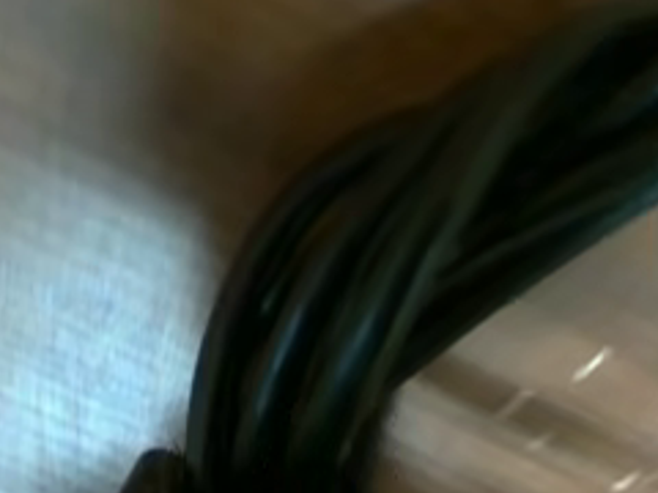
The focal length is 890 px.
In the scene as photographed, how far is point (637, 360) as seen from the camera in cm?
11.7

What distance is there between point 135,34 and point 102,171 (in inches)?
0.67

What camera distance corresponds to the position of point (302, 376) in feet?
0.301

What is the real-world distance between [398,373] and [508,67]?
0.035m

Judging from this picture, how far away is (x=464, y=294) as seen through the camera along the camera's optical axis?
9.5cm

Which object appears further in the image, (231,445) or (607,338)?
(607,338)

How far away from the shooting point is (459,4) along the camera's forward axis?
0.096 metres

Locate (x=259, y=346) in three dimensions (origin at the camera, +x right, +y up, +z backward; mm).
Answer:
(-8, -11, -96)

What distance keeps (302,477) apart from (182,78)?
4.5cm

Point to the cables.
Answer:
[475,212]

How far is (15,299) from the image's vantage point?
0.110 meters

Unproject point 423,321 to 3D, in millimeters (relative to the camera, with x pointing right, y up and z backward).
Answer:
(10, -8, -97)

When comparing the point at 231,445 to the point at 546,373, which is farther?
the point at 546,373

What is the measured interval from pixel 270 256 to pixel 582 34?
0.040m

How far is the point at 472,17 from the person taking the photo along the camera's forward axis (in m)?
0.096

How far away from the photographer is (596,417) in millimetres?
120

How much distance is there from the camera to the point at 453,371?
0.116 m
